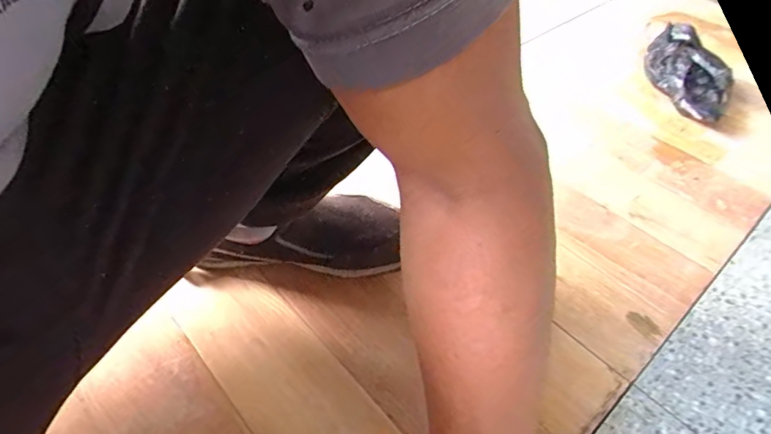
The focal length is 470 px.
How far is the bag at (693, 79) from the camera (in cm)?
89.4
